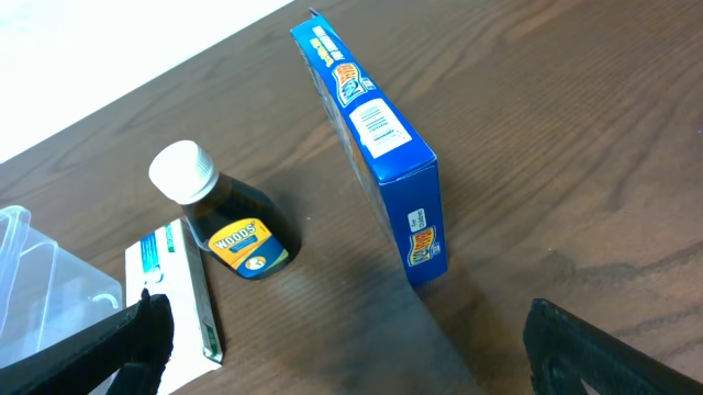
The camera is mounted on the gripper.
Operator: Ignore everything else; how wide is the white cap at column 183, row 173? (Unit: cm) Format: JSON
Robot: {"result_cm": 3.4}
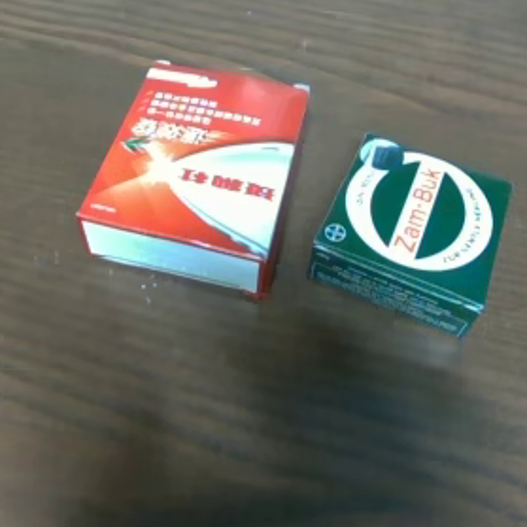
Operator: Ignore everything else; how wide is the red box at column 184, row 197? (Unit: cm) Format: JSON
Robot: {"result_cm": 6.9}
